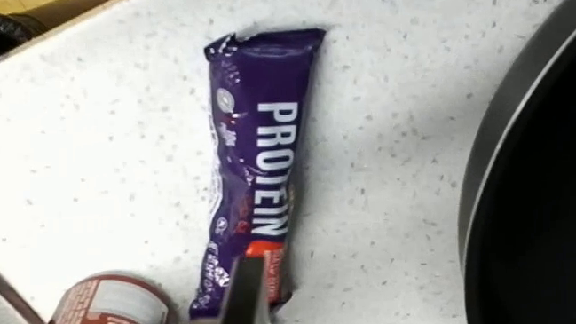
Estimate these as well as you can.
- How far would I have to move to get from pixel 210,215 to pixel 139,250 in a straight line in m? Answer in a sentence.
- As the crow flies, pixel 210,215 to pixel 139,250 is 0.038 m.
- From the camera, how far is pixel 121,59 in m? Answer in a sentence.
- The picture puts pixel 121,59 at a depth of 0.265 m.
- Distance of pixel 139,250 from the lens in m? Answer in a sentence.
- The distance from the camera to pixel 139,250 is 0.301 m.
- Please tell me the depth of pixel 296,241 as seen from the camera. [m] Answer in a sentence.
- From where the picture was taken, pixel 296,241 is about 0.302 m away.
- From where this photo was taken, how far away is pixel 62,299 in m? Answer in a sentence.
- Relative to the camera, pixel 62,299 sits at a depth of 0.299 m.
